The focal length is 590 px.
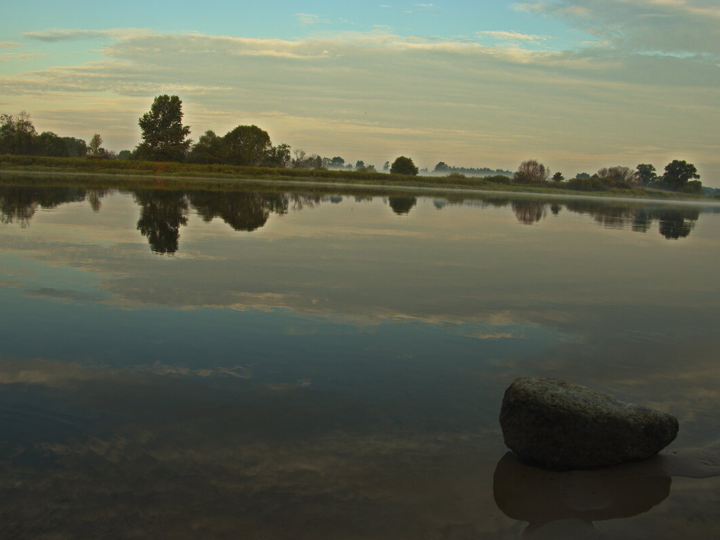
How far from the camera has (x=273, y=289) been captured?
10.4m

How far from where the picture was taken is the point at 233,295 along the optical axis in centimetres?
970

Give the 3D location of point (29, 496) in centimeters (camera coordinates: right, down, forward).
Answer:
(-229, 157, 400)

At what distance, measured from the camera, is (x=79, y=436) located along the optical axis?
480 cm

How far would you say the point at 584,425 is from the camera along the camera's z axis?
16.0ft

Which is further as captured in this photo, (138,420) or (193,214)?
(193,214)

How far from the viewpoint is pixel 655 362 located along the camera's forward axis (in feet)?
25.7

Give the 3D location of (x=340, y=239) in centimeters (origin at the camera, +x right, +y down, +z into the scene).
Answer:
(-62, -97, 1843)

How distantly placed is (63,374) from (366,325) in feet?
13.2

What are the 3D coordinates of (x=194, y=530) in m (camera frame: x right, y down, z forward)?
(-1.08, 1.70, 3.81)

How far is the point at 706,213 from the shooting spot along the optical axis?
62753mm

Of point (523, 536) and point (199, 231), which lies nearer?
point (523, 536)

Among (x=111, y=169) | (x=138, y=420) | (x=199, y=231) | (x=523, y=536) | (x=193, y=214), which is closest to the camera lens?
(x=523, y=536)

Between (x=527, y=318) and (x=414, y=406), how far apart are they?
4.39 meters

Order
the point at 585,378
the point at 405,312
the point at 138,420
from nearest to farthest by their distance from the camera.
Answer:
1. the point at 138,420
2. the point at 585,378
3. the point at 405,312

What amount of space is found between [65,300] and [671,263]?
16.2 m

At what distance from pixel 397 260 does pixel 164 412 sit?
978 cm

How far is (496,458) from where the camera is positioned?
16.5ft

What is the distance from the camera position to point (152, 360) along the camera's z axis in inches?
258

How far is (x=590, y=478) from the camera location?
4825 mm

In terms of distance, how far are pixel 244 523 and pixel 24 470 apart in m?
1.76

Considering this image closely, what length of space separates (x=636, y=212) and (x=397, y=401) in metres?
54.3

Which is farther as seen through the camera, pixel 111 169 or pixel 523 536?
pixel 111 169
